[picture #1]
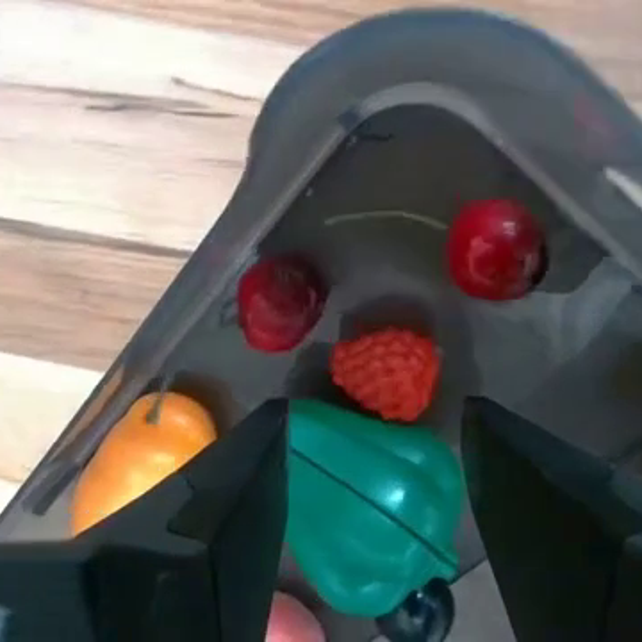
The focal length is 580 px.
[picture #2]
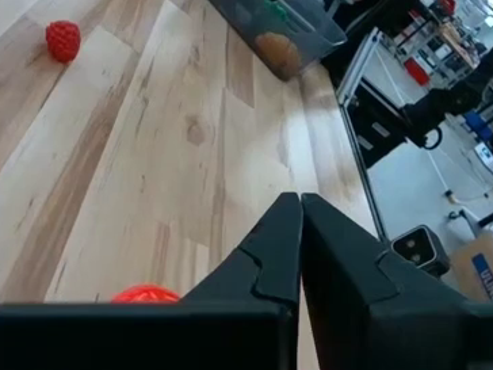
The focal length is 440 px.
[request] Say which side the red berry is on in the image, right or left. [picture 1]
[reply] right
